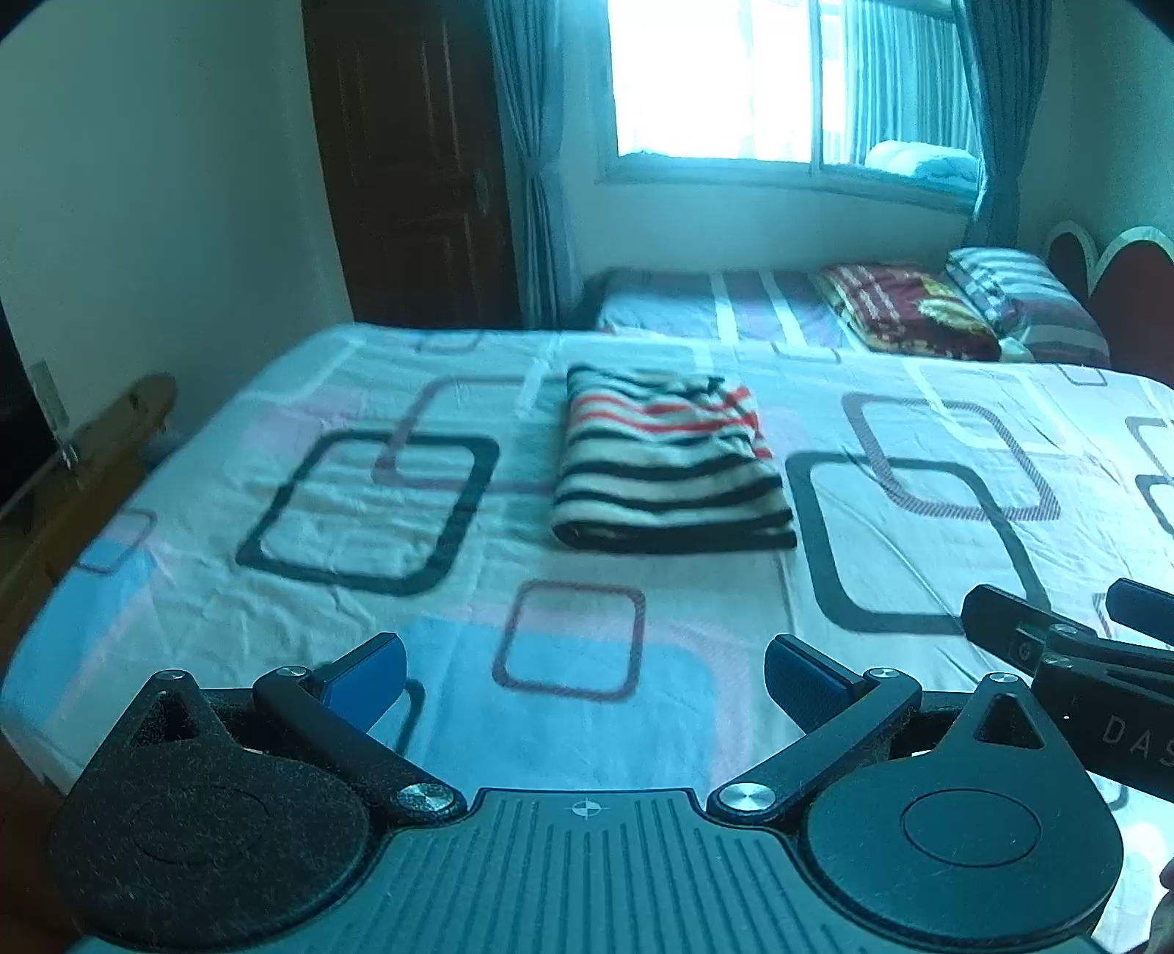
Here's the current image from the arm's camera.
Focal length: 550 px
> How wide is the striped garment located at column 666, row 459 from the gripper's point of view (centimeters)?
19.8 cm
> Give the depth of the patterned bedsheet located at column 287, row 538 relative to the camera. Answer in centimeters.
50.7 cm
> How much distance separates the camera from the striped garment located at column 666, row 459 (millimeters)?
507 mm
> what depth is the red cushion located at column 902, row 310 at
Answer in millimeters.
1388 mm
